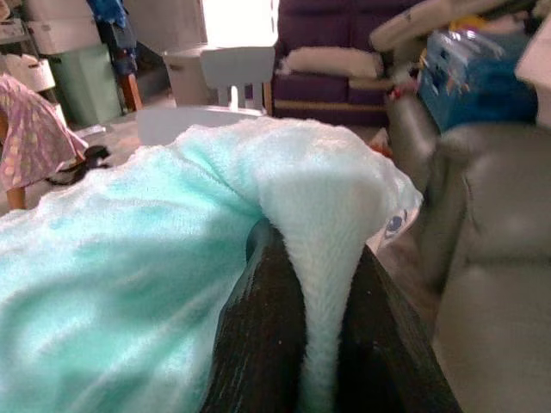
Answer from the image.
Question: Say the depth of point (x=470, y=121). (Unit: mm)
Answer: Around 1020 millimetres

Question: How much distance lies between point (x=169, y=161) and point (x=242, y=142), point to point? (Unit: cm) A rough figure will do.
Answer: Around 3 centimetres

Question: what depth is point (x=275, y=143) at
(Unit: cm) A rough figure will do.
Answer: Around 10 centimetres

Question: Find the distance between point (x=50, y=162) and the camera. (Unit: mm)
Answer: Around 1608 millimetres

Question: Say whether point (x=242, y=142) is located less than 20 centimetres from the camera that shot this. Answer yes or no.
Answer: Yes

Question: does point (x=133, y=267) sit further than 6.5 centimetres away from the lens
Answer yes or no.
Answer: Yes

